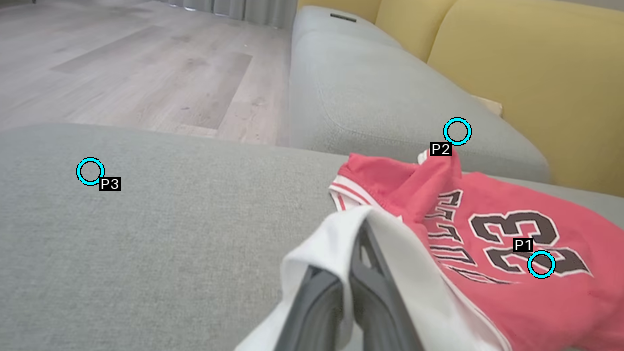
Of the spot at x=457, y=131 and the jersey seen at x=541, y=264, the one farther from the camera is the spot at x=457, y=131.
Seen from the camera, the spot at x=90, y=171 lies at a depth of 11.9 inches.
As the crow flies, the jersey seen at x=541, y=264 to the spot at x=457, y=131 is 18.6 inches.
